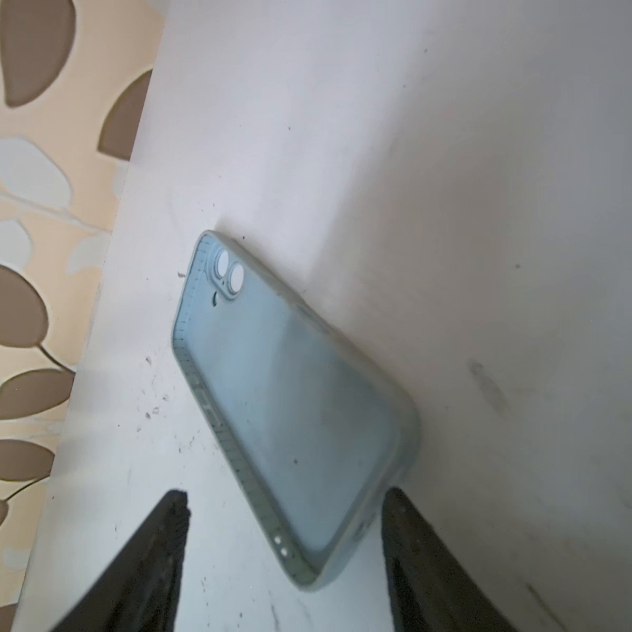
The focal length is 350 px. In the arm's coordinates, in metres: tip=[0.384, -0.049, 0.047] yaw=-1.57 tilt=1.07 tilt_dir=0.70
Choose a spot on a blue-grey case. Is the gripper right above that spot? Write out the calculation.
Blue-grey case: at (310, 417)
Where the gripper would land: (356, 491)
Error right in the picture ~ -0.019 m
Error up in the picture ~ 0.021 m
Picture right, in the arm's axes = (cos(yaw), sin(yaw)) = (cos(-1.57), sin(-1.57)) = (0.001, -1.000)
Picture up, in the arm's axes = (-sin(yaw), cos(yaw)) = (1.000, 0.001)
Move = error right * picture right + error up * picture up = -0.019 * (0.001, -1.000) + 0.021 * (1.000, 0.001) = (0.021, 0.019) m
New position = tip + move = (0.384, -0.049) + (0.021, 0.019) = (0.405, -0.030) m
Length of the move = sqrt(0.021**2 + 0.019**2) = 0.028 m
Lined up (within 0.02 m)? 0.028 >= 0.02, so no
